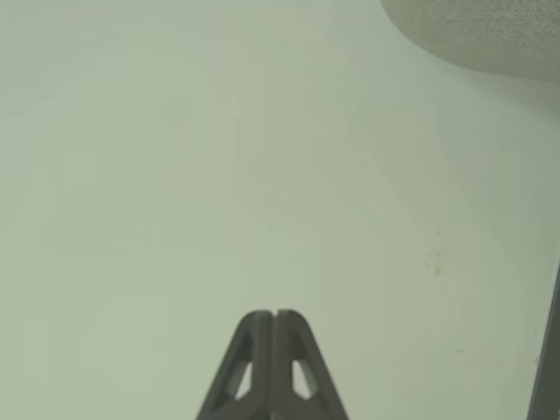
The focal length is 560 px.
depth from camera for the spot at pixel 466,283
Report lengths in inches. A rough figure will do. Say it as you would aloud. Twenty-six inches.
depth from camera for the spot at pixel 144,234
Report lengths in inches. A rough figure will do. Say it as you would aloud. Twenty-four inches.
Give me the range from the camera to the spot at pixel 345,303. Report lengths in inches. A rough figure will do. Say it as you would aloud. Twenty-six inches.
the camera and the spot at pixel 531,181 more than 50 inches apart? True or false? False.
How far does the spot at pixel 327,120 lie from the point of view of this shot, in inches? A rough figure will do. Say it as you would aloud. Twenty-three inches.
